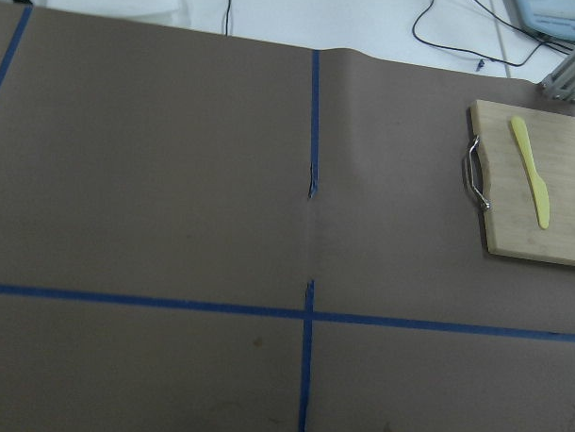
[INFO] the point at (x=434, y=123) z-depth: 63 centimeters
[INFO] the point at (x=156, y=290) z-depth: 47 centimeters
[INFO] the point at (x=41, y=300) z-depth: 45 centimeters
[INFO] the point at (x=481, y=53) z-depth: 86 centimeters
